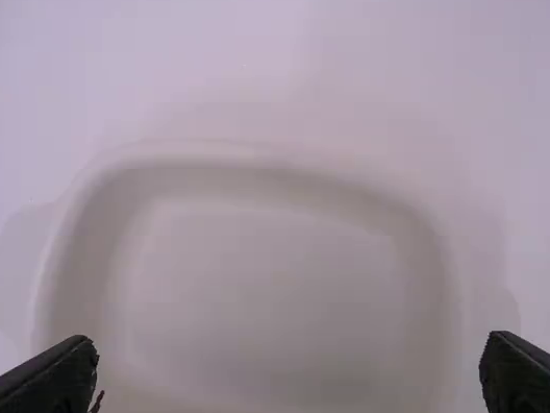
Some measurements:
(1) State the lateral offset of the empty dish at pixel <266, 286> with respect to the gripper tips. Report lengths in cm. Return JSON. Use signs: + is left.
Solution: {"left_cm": 1.3}
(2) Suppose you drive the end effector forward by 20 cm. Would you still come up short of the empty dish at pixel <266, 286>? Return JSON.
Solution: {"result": false}
